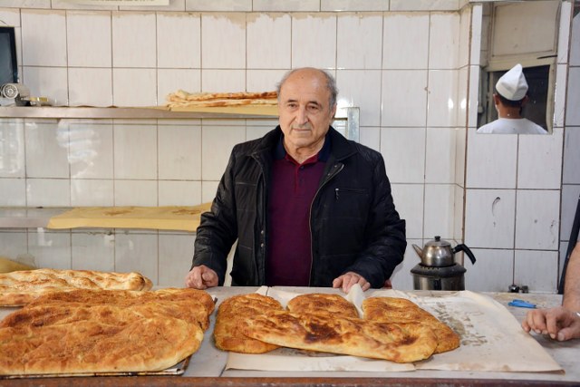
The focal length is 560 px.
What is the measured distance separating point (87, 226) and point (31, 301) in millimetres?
1592

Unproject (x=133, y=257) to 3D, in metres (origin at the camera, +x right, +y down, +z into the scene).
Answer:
(-0.98, 0.40, 3.54)

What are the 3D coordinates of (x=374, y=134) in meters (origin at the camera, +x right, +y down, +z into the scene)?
(0.51, -0.36, 3.40)

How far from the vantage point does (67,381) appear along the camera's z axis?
42.3 inches

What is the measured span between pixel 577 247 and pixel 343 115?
1628 millimetres

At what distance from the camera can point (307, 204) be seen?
2.23m

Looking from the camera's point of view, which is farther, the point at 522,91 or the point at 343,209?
the point at 522,91

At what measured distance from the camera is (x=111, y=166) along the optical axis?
11.4 ft

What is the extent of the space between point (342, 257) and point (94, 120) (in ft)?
6.57

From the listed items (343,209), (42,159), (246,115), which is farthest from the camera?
(42,159)

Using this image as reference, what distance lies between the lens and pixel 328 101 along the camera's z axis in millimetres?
2229

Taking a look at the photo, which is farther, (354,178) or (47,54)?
(47,54)

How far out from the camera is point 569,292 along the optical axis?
1.60m

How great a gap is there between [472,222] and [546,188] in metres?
0.44

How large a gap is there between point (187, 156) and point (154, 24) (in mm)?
813

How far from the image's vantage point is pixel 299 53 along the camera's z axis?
338 cm

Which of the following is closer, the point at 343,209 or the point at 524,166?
the point at 343,209

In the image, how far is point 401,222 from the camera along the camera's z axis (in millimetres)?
2285

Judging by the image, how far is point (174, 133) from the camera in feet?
11.4

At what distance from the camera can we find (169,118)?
306 centimetres

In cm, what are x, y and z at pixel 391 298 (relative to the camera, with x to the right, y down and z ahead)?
(29, 30, 160)

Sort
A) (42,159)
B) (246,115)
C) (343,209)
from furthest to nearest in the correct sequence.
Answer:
(42,159) → (246,115) → (343,209)

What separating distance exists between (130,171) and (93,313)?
2.23 m
